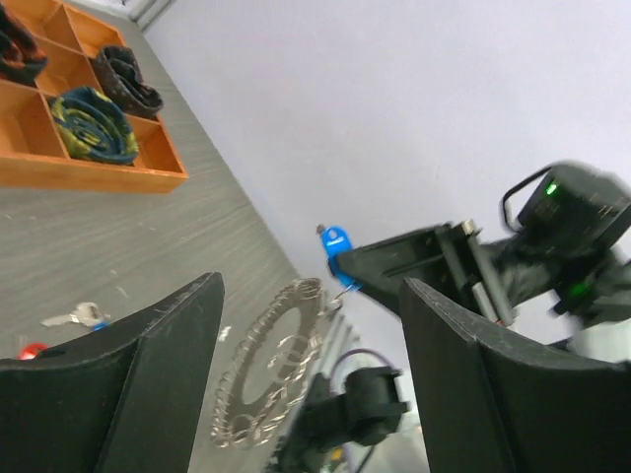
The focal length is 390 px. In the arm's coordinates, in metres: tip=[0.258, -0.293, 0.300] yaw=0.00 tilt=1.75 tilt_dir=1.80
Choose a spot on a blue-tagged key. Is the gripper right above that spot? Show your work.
Blue-tagged key: pixel (333, 236)
Where the gripper would land: left of the picture
Gap right in the picture ≈ 0.055 m
Gap up in the picture ≈ 0.118 m
Picture right, in the arm's axes = (cos(yaw), sin(yaw)) = (cos(0.00), sin(0.00)) = (1.000, 0.000)
Picture up, in the arm's axes = (-sin(yaw), cos(yaw)) = (0.000, 1.000)
Move = gap right · picture right + gap up · picture up = 0.055 · (1.000, 0.000) + 0.118 · (0.000, 1.000) = (0.055, 0.118) m
Target = tip + move = (0.258, -0.293) + (0.055, 0.118) = (0.313, -0.175) m
Length of the move = √(0.055² + 0.118²) = 0.130 m
Lined up (within 0.02 m)? 0.130 ≥ 0.02, so no
